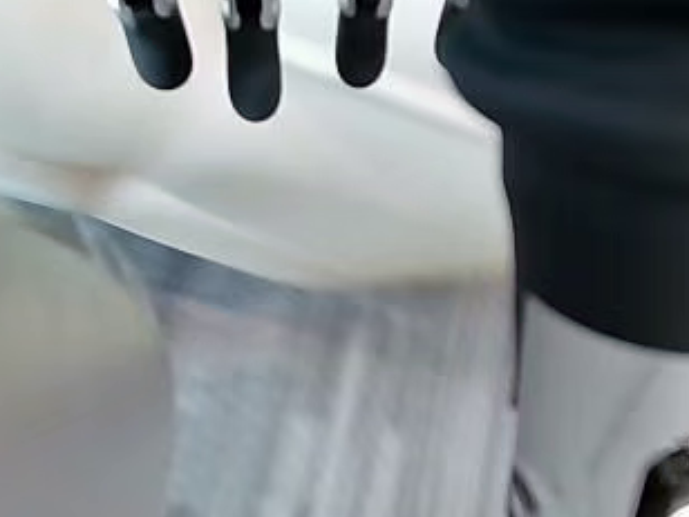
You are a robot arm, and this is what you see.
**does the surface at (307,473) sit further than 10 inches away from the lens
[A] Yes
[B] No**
[A]

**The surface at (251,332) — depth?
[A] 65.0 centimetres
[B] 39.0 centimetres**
[A]

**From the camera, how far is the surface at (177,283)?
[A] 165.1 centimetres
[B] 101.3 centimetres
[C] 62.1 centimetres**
[C]

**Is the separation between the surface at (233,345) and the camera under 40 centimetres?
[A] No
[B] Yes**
[A]

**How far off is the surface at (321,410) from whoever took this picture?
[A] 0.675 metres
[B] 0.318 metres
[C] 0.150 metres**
[A]

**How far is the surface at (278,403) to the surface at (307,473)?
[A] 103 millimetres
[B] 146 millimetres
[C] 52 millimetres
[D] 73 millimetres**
[D]

